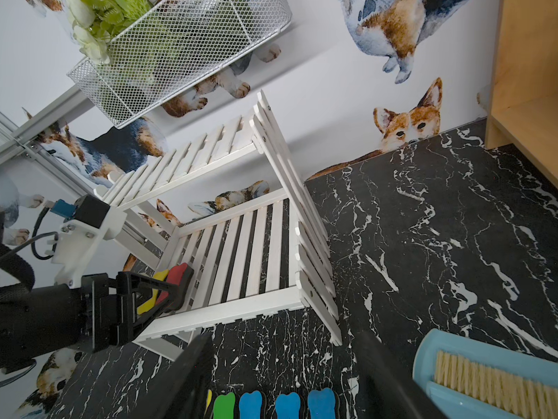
Query: Report fingertip-to-light-blue dustpan seen at (x=554, y=374) range.
Result: 330 millimeters
